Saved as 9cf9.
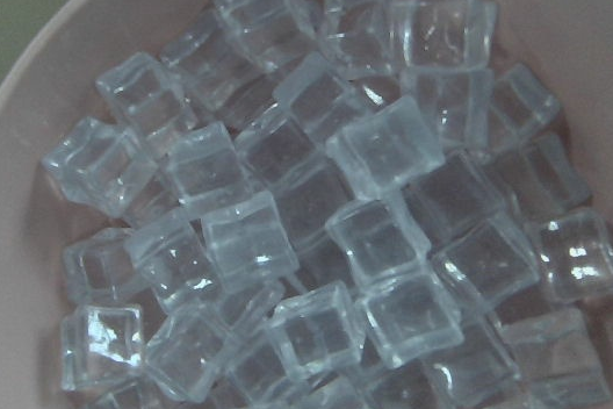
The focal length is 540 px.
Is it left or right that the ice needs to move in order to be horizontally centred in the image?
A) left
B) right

B

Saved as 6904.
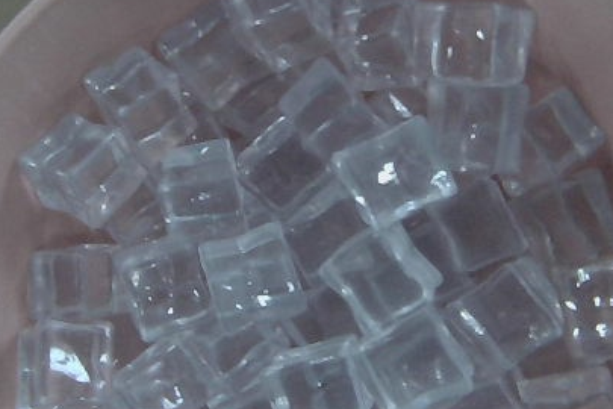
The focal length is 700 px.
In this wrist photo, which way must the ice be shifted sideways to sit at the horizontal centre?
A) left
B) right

B

